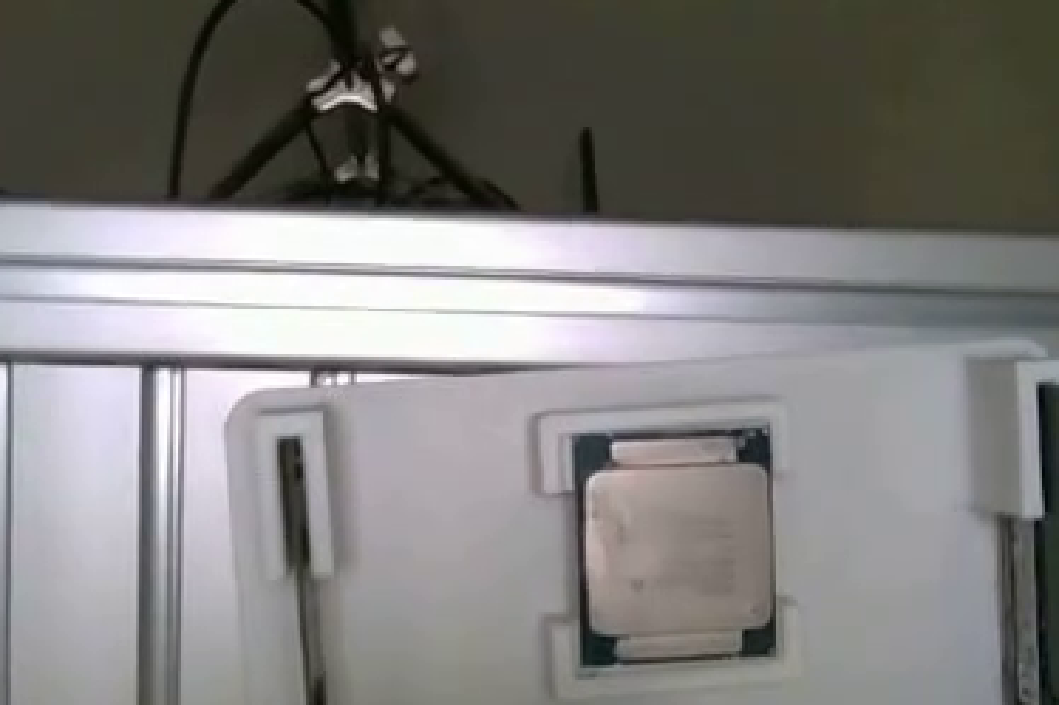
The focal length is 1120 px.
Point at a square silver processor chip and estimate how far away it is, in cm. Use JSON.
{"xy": [675, 511], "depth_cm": 24.5}
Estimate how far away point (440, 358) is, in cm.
26.1
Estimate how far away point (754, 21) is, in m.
1.131
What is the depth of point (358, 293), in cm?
26.2
